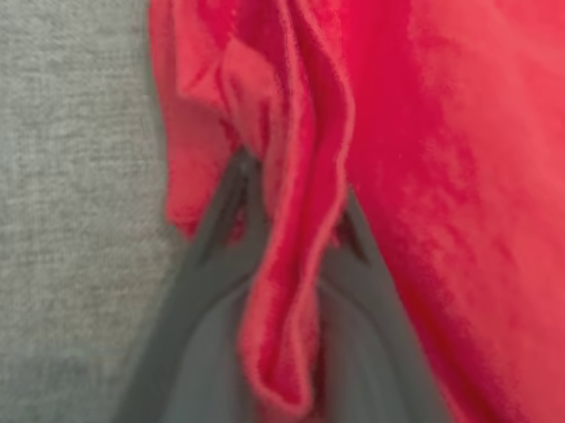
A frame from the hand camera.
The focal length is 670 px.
<question>Is the separation between the spot at (165, 176) and the camera under 6 cm?</question>
<answer>No</answer>
<question>Checking: how far is the spot at (110, 177) from the spot at (55, 199)?</question>
<answer>Somewhere around 0.9 cm.</answer>
<question>Depth reading at the spot at (139, 187)?</question>
<answer>I'd estimate 10.6 cm.</answer>
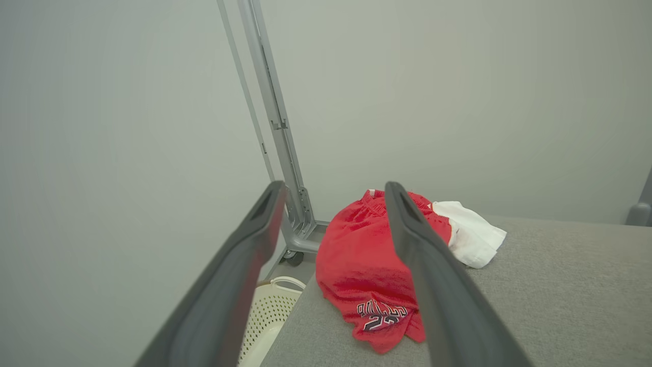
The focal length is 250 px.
<question>Is the separation between the spot at (215, 41) and the camera under 26 cm?</question>
<answer>No</answer>
<question>Checking: how far is the spot at (451, 224) from the spot at (265, 79)?</question>
<answer>Somewhere around 63.2 cm.</answer>
<question>Depth reading at the spot at (314, 35)?</question>
<answer>I'd estimate 65.3 cm.</answer>
